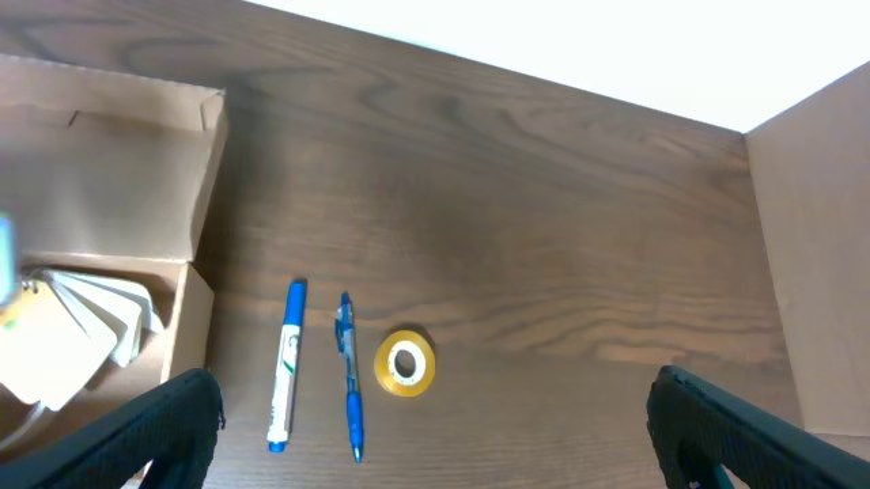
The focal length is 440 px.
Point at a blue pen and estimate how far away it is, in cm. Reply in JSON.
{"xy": [348, 376], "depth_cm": 39.1}
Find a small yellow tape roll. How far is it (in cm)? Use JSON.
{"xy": [405, 364], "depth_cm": 40.8}
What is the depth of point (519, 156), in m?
0.524
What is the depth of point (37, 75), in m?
0.312
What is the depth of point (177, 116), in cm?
35.0
